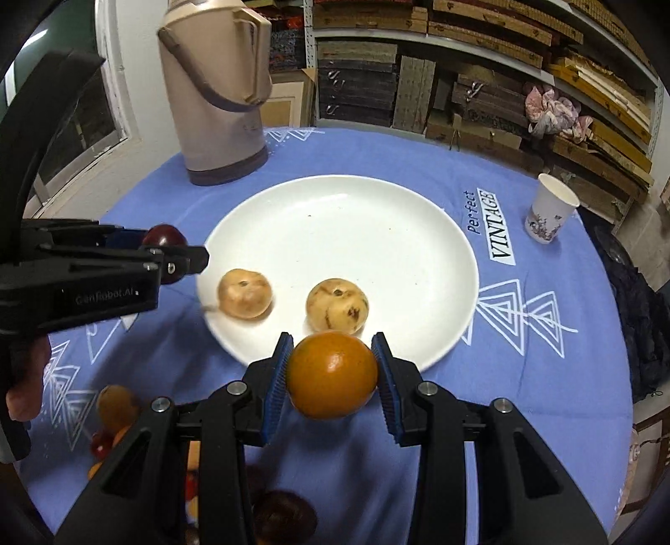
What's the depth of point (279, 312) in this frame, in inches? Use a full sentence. From the viewpoint of this photo, point (279, 312) is 8.6 in away.
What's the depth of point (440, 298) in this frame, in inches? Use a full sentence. From the viewpoint of this photo, point (440, 298) is 8.5 in away.
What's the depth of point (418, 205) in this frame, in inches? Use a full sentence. From the viewpoint of this photo, point (418, 205) is 11.0 in away.
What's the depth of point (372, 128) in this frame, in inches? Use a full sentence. From the viewpoint of this photo, point (372, 128) is 45.1 in away.
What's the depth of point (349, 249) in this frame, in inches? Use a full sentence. From the viewpoint of this photo, point (349, 249) is 10.5 in away.
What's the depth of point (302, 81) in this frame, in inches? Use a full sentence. From the viewpoint of this photo, point (302, 81) is 39.1 in away.
